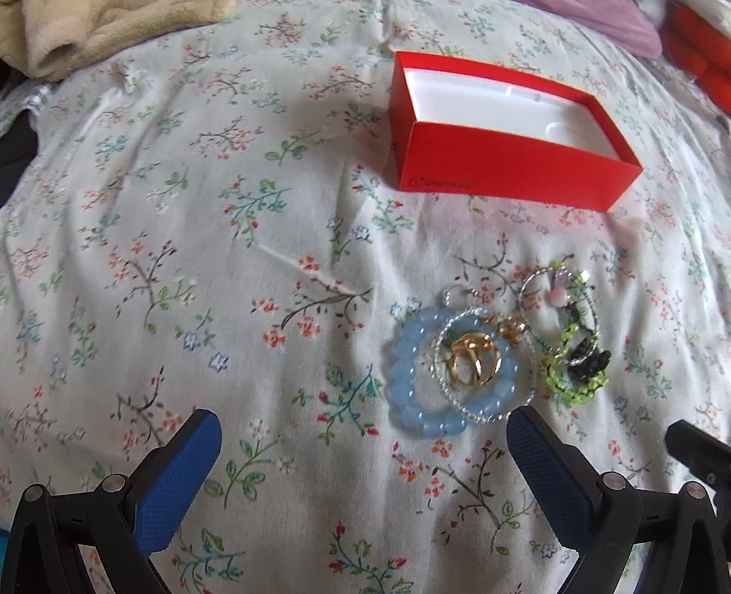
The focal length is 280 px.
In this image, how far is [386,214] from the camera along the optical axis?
198mm

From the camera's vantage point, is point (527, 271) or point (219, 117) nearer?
point (527, 271)

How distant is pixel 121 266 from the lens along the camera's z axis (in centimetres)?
17.8

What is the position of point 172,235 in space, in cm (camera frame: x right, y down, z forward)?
(-12.4, -4.6, 18.6)

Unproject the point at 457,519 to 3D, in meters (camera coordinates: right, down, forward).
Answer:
(0.044, 0.102, 0.134)

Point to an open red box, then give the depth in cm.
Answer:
(511, 169), 18.8 cm

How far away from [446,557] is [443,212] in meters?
0.197

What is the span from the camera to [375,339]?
167 mm

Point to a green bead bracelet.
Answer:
[559,381]

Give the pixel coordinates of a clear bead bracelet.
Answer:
[526, 398]

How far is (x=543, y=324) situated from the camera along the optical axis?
0.176 meters

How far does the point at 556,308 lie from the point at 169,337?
223 millimetres

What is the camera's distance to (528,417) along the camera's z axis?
0.305ft

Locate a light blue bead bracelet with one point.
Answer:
[402, 389]

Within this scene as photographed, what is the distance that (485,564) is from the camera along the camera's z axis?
0.121 metres

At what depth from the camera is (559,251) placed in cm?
19.4

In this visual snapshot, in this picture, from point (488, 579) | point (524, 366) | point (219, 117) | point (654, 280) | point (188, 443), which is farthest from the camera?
point (219, 117)

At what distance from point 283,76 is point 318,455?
29.9 centimetres

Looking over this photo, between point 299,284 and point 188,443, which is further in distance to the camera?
point 299,284

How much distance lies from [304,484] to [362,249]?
0.123 metres

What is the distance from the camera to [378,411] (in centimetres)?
15.3
